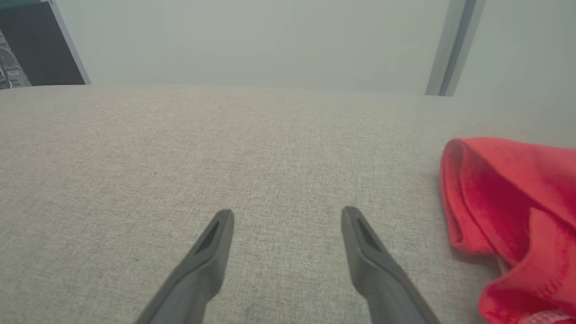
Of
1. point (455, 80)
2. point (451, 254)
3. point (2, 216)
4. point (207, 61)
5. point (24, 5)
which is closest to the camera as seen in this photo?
point (451, 254)

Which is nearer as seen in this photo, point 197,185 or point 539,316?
point 539,316

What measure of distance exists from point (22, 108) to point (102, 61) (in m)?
0.495

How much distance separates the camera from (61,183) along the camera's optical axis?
0.203m

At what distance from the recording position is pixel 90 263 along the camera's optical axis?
0.474 ft

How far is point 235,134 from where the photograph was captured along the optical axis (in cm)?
25.6

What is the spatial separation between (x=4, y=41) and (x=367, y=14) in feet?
4.693

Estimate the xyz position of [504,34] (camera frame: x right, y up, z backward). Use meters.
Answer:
(0.440, 0.259, -0.567)

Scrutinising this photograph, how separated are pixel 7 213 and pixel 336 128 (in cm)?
27.1

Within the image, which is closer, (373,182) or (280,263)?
(280,263)

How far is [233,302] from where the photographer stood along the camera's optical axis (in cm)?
12.6

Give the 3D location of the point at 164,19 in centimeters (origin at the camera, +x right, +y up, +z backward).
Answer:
(-30.3, 34.7, -68.6)

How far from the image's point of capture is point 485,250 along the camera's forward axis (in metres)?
0.131

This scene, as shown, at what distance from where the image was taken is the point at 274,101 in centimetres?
33.1

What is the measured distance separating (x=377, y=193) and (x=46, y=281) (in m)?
0.207

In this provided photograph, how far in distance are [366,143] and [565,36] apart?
0.622m

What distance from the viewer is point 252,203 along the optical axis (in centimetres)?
17.8

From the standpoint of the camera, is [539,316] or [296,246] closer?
[539,316]

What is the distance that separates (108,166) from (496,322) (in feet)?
0.881

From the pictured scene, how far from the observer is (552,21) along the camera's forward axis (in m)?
0.539

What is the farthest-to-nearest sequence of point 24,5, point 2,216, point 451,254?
1. point 24,5
2. point 2,216
3. point 451,254

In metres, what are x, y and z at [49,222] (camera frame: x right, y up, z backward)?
(-0.160, -0.040, -0.171)

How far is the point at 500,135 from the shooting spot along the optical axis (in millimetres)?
259
